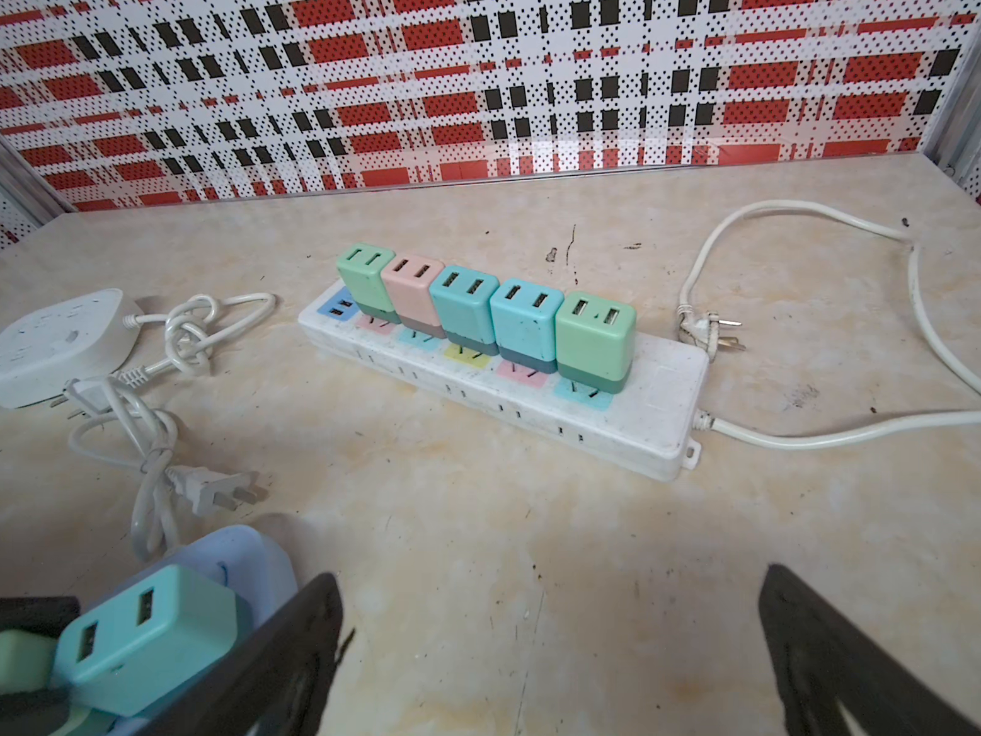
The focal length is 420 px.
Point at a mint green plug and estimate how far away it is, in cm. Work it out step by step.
Pixel: (594, 322)
Edge pixels: (581, 382), (605, 298)
Size in the image = √((605 − 581)² + (382 − 298)²) = 87 px
Real size ≈ 4.8 cm
Distance from the camera = focal length × real size / size in the image = 420 × 4.8 / 87 = 23.2 cm
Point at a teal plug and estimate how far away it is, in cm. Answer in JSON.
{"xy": [161, 631], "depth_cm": 14.7}
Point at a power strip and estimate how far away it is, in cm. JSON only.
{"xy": [632, 426], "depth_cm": 23.3}
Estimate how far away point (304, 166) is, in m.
0.596
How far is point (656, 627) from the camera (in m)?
0.197
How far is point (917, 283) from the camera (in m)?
0.289
